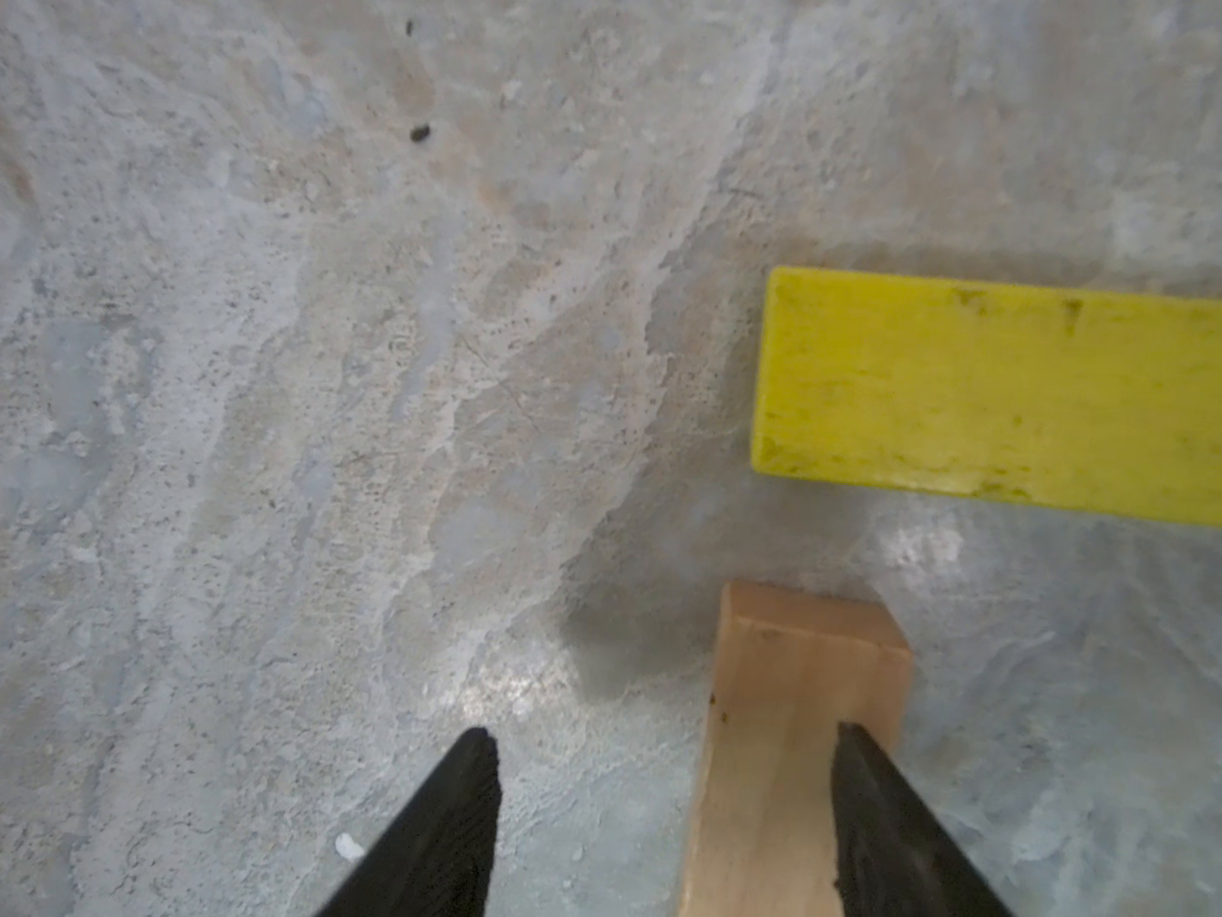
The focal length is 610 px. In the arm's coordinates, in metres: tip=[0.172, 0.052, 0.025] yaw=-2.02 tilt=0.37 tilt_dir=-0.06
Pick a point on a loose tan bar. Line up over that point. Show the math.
Loose tan bar: at (790, 674)
Going straight down, the gripper lands at: (675, 676)
Offset right in the picture ≈ 0.020 m
Offset up in the picture ≈ 0.010 m
Picture right, in the arm's axes = (cos(yaw), sin(yaw)) = (cos(-2.02), sin(-2.02)) = (-0.434, -0.901)
Picture up, in the arm's axes = (-sin(yaw), cos(yaw)) = (0.901, -0.434)
Move = offset right * picture right + offset up * picture up = 0.020 * (-0.434, -0.901) + 0.010 * (0.901, -0.434) = (0.000, -0.022) m
Target = tip + move = (0.172, 0.052) + (0.000, -0.022) = (0.172, 0.030) m
Length of the move = sqrt(0.000^2 + (-0.022)^2) = 0.022 m
Already lined up (within 0.02 m)? 0.022 >= 0.02, so no
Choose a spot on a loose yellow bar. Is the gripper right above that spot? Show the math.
Loose yellow bar: at (1115, 399)
Going straight down, the gripper lands at: (675, 676)
Offset right in the picture ≈ 0.064 m
Offset up in the picture ≈ 0.052 m
Picture right, in the arm's axes = (cos(yaw), sin(yaw)) = (cos(-2.02), sin(-2.02)) = (-0.434, -0.901)
Picture up, in the arm's axes = (-sin(yaw), cos(yaw)) = (0.901, -0.434)
Move = offset right * picture right + offset up * picture up = 0.064 * (-0.434, -0.901) + 0.052 * (0.901, -0.434) = (0.019, -0.080) m
Target = tip + move = (0.172, 0.052) + (0.019, -0.080) = (0.191, -0.028) m
Length of the move = sqrt(0.019^2 + (-0.080)^2) = 0.082 m
Lined up (within 0.02 m)? 0.082 >= 0.02, so no
